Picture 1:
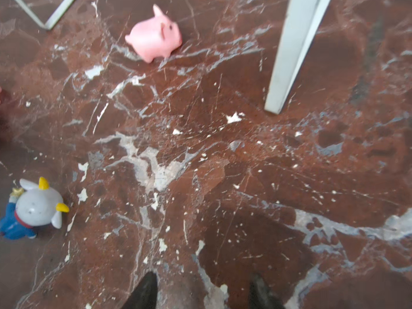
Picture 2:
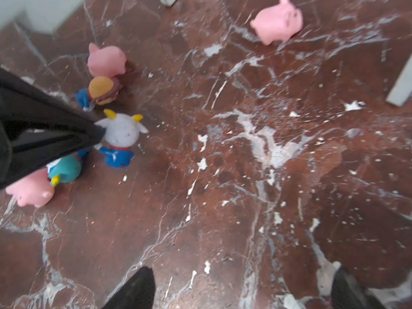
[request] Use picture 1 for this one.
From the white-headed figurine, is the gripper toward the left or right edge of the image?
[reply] right
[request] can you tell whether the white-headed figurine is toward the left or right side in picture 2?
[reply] left
